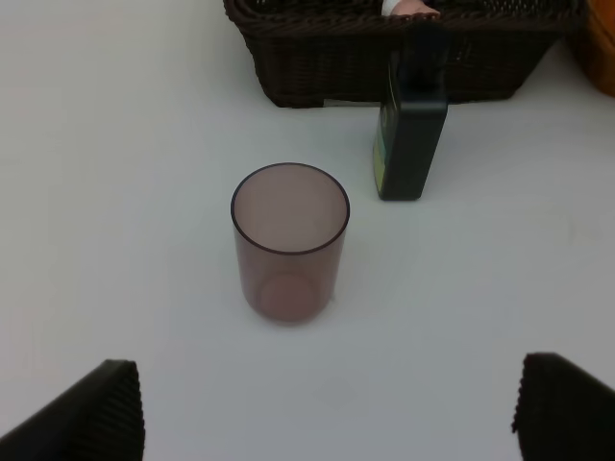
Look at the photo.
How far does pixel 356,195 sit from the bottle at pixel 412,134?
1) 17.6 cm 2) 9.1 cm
2
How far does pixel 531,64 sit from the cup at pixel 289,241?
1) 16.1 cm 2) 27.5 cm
2
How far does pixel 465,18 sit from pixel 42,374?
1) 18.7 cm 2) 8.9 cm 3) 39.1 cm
3
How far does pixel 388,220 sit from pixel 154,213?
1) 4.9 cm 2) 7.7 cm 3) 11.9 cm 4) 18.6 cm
4
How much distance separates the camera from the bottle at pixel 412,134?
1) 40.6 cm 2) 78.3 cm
1
